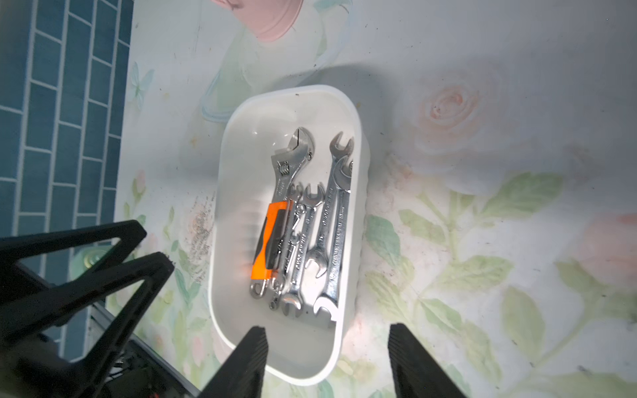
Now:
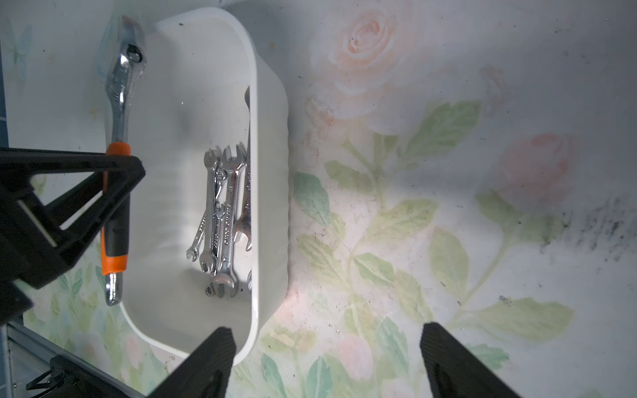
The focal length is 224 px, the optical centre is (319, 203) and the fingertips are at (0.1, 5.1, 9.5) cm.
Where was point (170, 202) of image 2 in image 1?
[251, 226]
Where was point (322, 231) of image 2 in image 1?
[391, 271]
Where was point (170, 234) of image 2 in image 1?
[248, 254]
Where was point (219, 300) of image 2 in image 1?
[286, 318]
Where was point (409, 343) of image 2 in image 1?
[474, 394]
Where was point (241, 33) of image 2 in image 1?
[350, 107]
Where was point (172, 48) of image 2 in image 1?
[281, 107]
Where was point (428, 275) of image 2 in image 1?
[499, 330]
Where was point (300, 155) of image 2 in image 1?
[376, 200]
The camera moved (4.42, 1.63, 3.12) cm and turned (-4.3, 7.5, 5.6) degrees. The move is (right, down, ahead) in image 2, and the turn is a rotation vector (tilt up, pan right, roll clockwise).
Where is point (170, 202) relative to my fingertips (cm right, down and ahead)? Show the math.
Same point in image 1: (251, 226)
Lens distortion: small
Corrected for the turn = (251, 226) rotated by (4.3, -7.5, -5.6) degrees = (220, 218)
Disparity in x = 220 - 170 = 50 px
Pixels from centre = 220 - 319 = -99 px
Depth = (focal length * move right - pixels from centre * move ahead) / disparity = (224 * 4.42 - (-99) * 3.12) / 50 = (990.08 - (-308.88)) / 50 = 1298.96 / 50 = 26.0 cm
Right of the camera = (x - centre x) * depth / focal length = (170 - 319) * 26.0 / 224 = -17.3 cm
Down from the camera = (y - centre y) * depth / focal length = (202 - 203) * 26.0 / 224 = -0.1 cm
From the fingertips = (right, down, depth) - fingertips = (-17.3, -0.1, 26.0) - (0.1, 5.1, 9.5) = (-17.4, -5.2, 16.5) cm
Between the fingers? no
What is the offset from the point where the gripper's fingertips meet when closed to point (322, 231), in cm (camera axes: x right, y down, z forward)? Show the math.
Same point in image 1: (391, 271)
Lens distortion: small
Corrected for the turn = (391, 271) rotated by (4.3, -7.5, -5.6) degrees = (364, 246)
Disparity in x = 364 - 322 = 42 px
Pixels from centre = 364 - 319 = 45 px
Depth = (focal length * move right - pixels from centre * move ahead) / disparity = (224 * 4.42 - 45 * 3.12) / 42 = (990.08 - 140.4) / 42 = 849.68 / 42 = 20.2 cm
Right of the camera: about 0.3 cm
Down from the camera: about 2.3 cm
From the fingertips = (right, down, depth) - fingertips = (0.3, 2.3, 20.2) - (0.1, 5.1, 9.5) = (0.2, -2.8, 10.7) cm
Between the fingers? no
